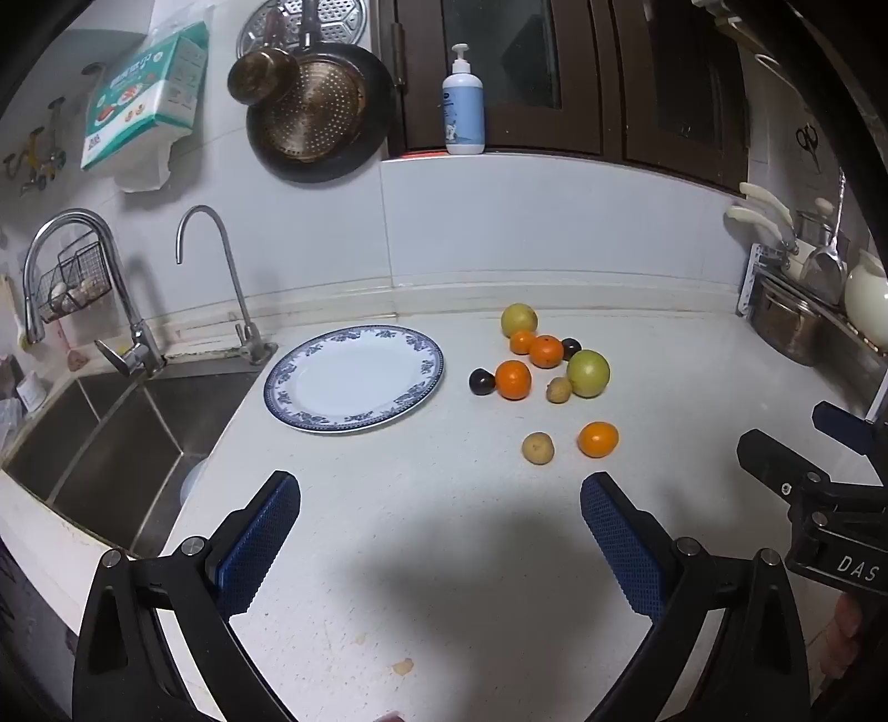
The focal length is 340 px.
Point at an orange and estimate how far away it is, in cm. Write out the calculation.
Pixel: (513, 377)
Edges: (513, 360), (513, 400)
Size in the image = 400 − 360 = 40 px
Actual size ≈ 4.0 cm
Distance from the camera = focal length × actual size / size in the image = 340 × 4.0 / 40 = 34.0 cm
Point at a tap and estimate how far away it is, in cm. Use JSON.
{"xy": [149, 354], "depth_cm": 47.0}
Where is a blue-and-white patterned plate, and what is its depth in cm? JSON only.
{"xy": [359, 377], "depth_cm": 39.4}
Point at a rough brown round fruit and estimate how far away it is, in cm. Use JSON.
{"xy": [538, 447], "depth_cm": 26.4}
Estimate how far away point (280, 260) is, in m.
0.493
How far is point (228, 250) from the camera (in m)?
0.386
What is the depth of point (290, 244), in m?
0.477
